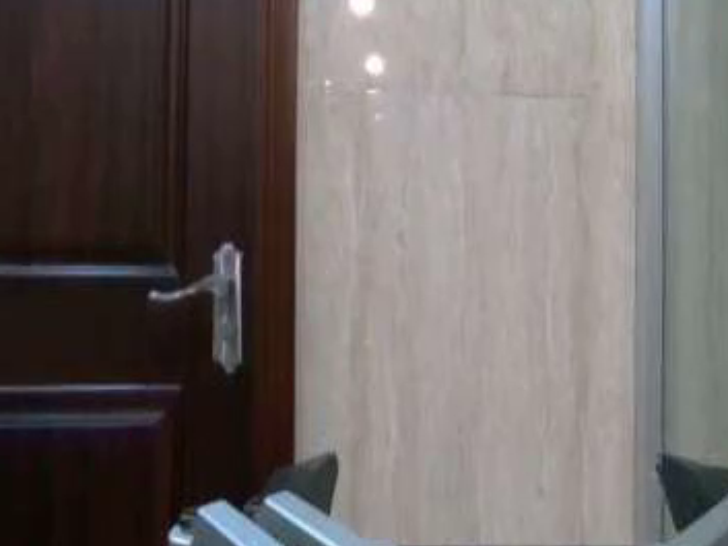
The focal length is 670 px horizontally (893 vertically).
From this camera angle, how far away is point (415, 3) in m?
0.98

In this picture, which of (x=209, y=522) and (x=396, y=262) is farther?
(x=396, y=262)

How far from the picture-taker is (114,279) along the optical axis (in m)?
1.08

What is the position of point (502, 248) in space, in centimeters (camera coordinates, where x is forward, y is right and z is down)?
(97.0, 20.7, -2.9)

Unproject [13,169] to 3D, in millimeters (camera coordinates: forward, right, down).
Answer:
(1093, -523, -119)

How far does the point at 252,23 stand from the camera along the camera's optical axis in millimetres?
1083

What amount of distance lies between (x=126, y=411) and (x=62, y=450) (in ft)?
0.34

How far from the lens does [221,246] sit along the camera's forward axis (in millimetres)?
1076

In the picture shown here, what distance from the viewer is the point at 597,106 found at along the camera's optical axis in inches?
38.15

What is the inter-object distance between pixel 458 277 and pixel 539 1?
338 mm

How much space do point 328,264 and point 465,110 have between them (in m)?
0.26

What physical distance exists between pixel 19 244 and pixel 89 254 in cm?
10.2

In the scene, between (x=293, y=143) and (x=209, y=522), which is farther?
(x=293, y=143)

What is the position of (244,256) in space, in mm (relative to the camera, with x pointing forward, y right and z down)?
(1075, -180, -21)

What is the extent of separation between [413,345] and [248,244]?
0.963ft

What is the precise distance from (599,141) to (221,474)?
27.43 inches

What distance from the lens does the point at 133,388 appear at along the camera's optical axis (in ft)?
3.55

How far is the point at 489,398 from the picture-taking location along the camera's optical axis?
0.97 meters

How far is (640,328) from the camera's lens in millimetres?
950

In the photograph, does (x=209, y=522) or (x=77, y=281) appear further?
(x=77, y=281)

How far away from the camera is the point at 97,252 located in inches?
42.80
